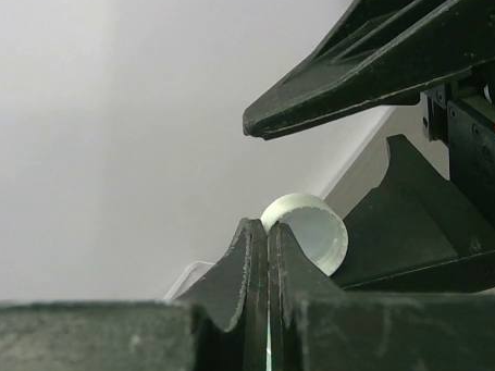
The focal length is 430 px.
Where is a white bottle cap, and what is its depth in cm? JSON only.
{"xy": [318, 229], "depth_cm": 15.1}
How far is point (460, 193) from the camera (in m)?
0.183
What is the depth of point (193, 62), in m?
0.690
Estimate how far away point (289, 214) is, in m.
0.146
